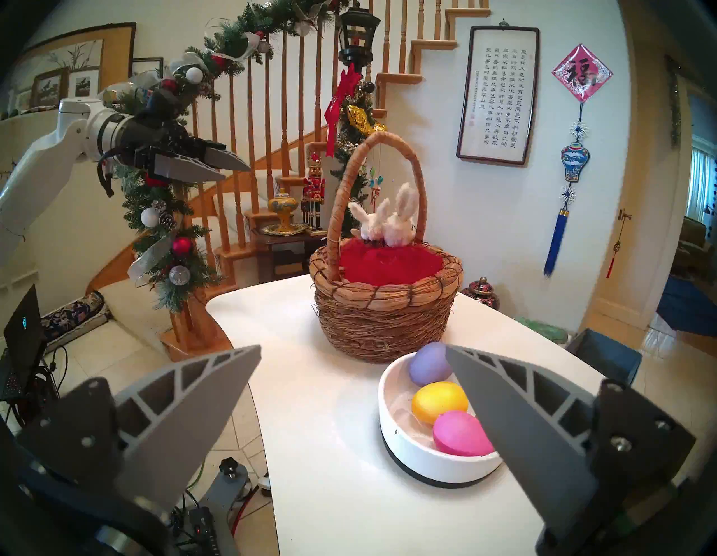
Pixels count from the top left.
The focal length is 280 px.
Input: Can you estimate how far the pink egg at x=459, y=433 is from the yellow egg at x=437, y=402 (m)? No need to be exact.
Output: ~0.04 m
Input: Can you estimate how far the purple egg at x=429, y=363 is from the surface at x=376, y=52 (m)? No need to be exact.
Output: ~1.77 m
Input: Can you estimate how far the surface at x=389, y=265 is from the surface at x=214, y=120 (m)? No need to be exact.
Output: ~1.29 m
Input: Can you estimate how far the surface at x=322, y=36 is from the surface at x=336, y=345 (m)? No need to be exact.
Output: ~1.71 m
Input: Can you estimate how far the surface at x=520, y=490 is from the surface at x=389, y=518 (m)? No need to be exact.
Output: ~0.12 m
